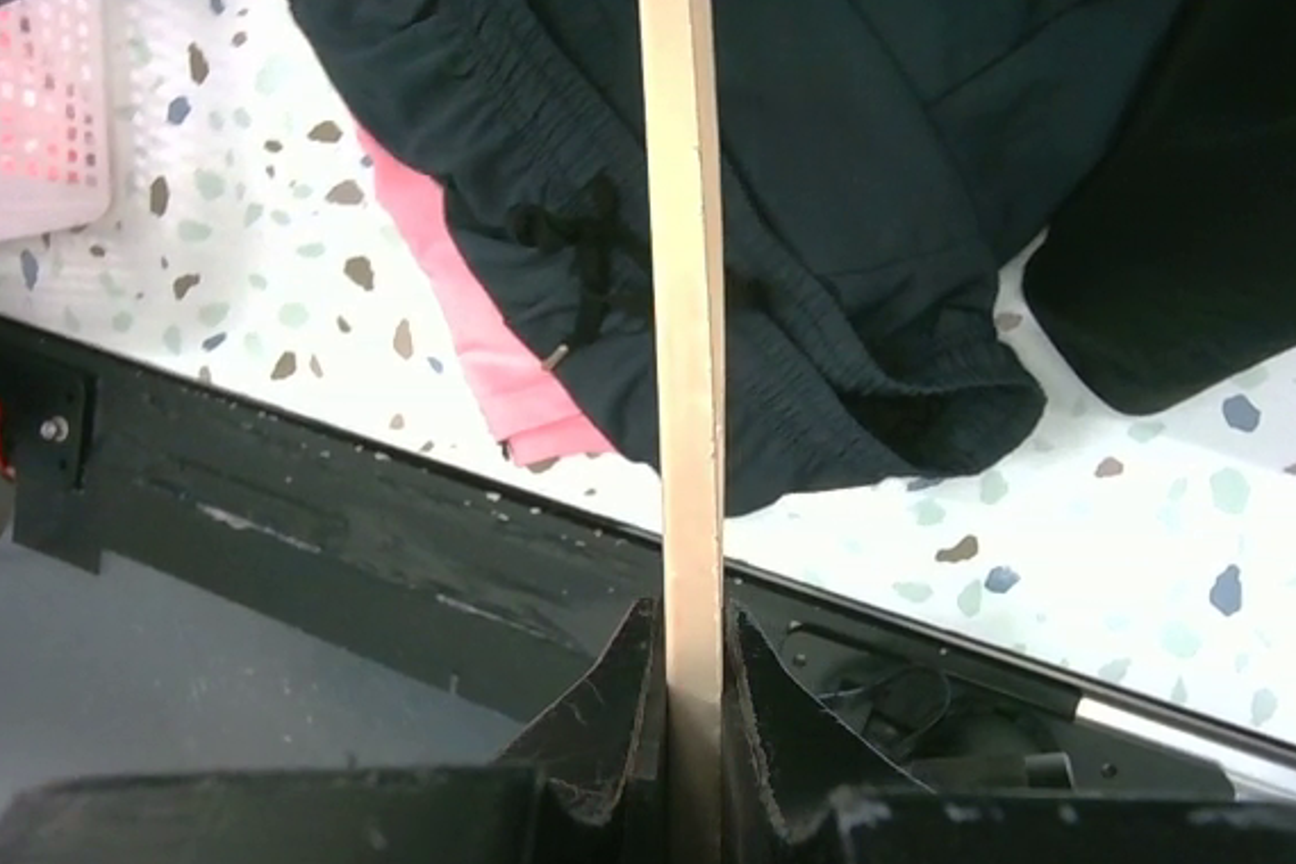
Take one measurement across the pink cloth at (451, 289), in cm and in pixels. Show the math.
Physical size ≈ 15.9 cm
Edge pixels: (375, 176), (563, 456)
Size in the image = √((563 - 375)² + (456 - 176)²) = 337 px
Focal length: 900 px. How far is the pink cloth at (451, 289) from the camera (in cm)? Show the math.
Depth = focal length × physical size / size in the image = 900 × 15.9 / 337 = 42.5 cm
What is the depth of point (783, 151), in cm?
32.2
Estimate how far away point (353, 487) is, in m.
0.467
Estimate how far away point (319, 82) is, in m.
0.434
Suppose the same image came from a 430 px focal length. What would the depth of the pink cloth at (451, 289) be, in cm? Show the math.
Depth = focal length × physical size / size in the image = 430 × 15.9 / 337 = 20.3 cm
